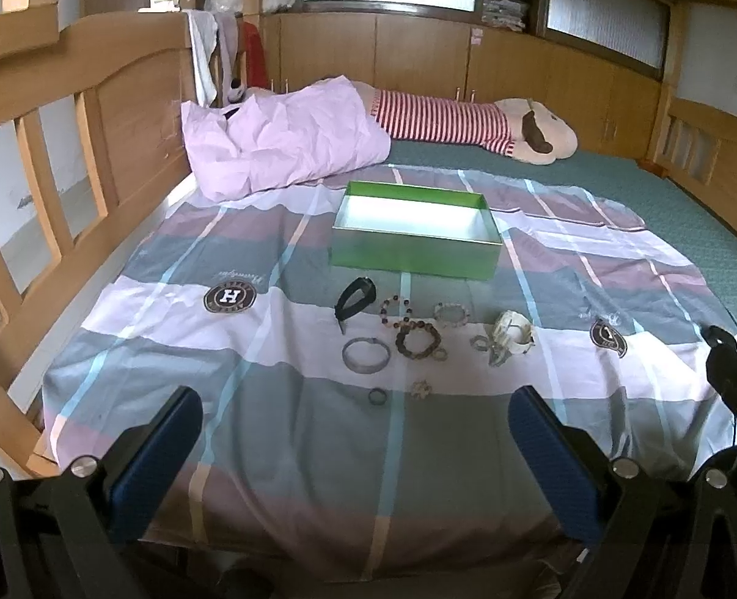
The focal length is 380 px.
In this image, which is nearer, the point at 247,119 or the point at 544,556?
the point at 544,556

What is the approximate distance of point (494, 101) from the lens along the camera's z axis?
1377 millimetres

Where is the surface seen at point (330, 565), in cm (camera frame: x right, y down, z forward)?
(-3.4, 26.1, 29.9)

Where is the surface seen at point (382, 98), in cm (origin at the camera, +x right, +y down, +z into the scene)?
(5.5, -72.3, 121.7)

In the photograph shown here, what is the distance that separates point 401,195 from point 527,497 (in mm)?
602

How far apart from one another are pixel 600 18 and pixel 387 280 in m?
1.69

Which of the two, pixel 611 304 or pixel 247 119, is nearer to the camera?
pixel 611 304

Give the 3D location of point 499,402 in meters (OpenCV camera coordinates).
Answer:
(0.159, 0.126, 0.426)

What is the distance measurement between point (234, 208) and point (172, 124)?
0.27 metres

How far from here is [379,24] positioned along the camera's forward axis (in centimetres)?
118.6

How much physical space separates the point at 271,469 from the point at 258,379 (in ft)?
0.39

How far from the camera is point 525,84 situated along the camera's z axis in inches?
51.82

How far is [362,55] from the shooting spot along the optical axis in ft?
4.17

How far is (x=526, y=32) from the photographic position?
1327 mm

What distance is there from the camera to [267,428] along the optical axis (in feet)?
1.23

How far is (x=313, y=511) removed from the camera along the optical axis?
1.041ft

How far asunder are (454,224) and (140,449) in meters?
0.74

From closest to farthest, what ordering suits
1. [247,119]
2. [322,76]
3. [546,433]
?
[546,433] → [247,119] → [322,76]

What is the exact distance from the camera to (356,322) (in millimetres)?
522

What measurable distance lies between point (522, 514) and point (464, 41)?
1565mm

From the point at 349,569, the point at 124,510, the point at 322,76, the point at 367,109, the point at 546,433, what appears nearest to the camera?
the point at 124,510

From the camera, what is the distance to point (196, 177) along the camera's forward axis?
771 millimetres

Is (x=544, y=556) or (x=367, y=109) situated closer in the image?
(x=544, y=556)
